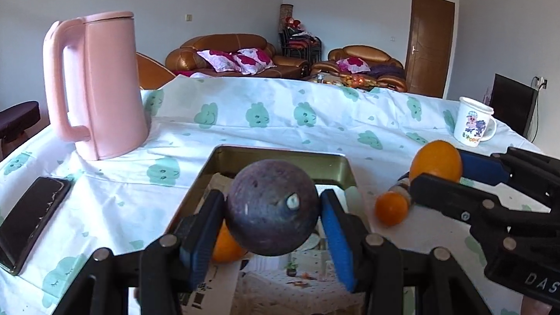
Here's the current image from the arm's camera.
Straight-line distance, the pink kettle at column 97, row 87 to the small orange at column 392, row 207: 393 millimeters.
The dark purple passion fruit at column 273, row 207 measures 44 millimeters across.
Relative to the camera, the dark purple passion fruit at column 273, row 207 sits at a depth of 98 millimeters.
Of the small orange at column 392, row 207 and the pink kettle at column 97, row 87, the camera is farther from the pink kettle.
